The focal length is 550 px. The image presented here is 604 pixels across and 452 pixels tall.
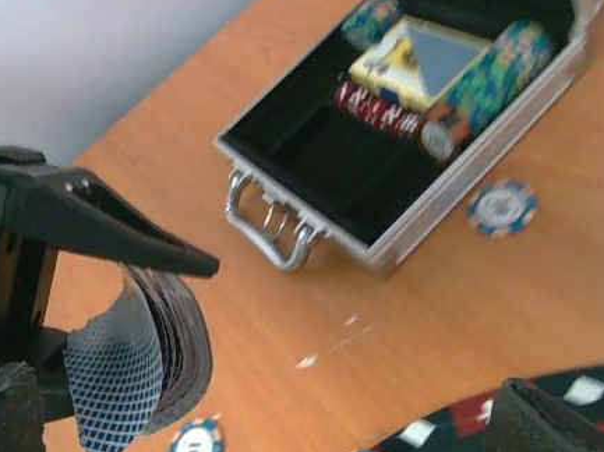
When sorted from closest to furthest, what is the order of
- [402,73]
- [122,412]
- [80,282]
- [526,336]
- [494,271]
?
1. [122,412]
2. [526,336]
3. [494,271]
4. [402,73]
5. [80,282]

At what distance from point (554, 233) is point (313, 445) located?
18.7cm

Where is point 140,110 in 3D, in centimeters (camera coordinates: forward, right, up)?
(63.2, -19.2, 13.7)

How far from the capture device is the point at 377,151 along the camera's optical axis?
41.5 centimetres

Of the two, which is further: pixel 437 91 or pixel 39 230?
pixel 437 91

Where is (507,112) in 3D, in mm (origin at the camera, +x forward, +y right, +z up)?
(352, 129, 72)

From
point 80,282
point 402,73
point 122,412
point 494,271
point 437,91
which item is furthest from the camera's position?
point 80,282

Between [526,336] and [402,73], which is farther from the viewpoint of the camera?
[402,73]

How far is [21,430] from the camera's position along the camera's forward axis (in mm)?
86

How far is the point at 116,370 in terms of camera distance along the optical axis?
7.25 inches

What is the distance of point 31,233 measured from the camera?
7.04 inches

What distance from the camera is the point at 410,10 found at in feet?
1.490

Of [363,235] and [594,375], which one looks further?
[363,235]

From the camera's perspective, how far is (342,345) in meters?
0.347

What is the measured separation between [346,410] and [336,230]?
0.358 feet

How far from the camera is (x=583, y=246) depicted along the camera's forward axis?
31.7cm

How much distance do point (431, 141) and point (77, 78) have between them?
0.478m

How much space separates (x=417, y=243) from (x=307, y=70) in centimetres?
20.9

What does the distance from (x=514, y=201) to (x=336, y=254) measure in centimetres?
12.0

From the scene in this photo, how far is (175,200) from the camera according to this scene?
504 millimetres

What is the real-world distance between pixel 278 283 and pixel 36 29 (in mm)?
444

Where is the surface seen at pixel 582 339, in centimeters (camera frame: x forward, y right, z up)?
(29.0, 14.3, -5.8)

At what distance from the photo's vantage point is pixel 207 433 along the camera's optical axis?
349mm
